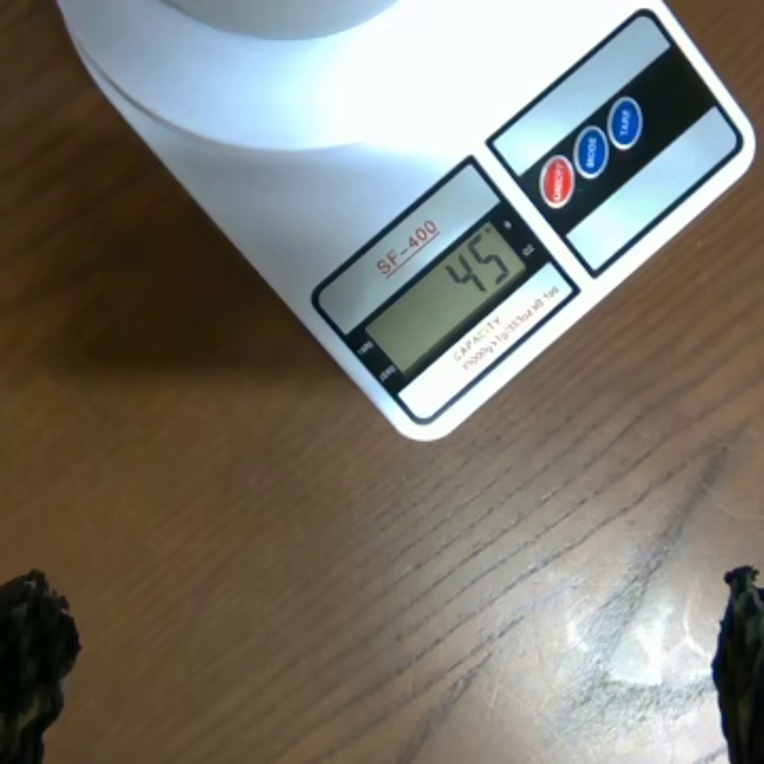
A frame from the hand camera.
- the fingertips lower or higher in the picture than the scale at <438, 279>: lower
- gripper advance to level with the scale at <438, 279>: 13.7cm
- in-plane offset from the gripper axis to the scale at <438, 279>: right by 1.2cm and up by 0.6cm
